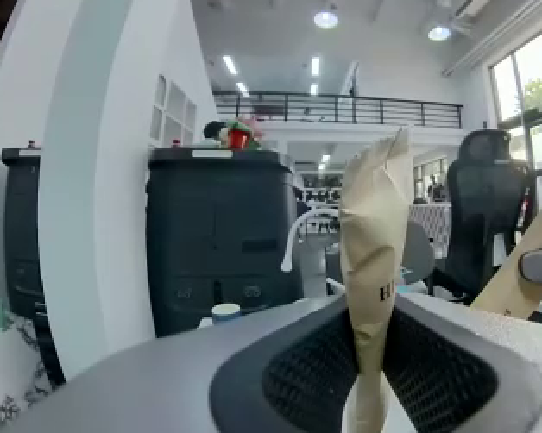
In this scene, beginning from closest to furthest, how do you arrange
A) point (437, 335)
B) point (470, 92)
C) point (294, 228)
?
point (437, 335), point (294, 228), point (470, 92)

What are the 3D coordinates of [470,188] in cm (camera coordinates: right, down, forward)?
(88.2, -9.3, 94.3)

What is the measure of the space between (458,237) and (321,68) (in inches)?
241.33

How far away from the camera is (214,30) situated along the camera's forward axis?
567.3 cm

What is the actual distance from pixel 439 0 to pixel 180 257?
6.438m

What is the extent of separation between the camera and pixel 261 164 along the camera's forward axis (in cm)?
90.9

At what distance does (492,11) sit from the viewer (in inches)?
118.65

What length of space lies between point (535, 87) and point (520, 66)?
28.47 inches

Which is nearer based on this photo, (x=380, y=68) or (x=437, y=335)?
(x=437, y=335)

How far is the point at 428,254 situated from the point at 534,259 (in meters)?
0.873

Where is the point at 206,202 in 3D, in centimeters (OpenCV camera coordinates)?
(-21.8, -4.3, 93.0)

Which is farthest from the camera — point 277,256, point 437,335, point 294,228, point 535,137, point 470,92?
point 470,92

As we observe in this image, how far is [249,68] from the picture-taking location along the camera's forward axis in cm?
603.2

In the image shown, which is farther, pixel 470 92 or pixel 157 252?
pixel 470 92

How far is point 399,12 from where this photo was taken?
4465 mm

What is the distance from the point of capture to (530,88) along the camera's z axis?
126.03 inches

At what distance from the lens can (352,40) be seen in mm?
5358

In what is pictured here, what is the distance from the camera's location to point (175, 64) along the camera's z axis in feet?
7.641

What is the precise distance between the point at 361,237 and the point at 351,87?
22.653 ft

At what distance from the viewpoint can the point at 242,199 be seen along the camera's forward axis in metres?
0.929

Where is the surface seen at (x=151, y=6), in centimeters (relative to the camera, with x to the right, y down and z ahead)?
(-43.9, -62.2, 69.6)

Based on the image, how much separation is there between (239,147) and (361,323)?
858mm
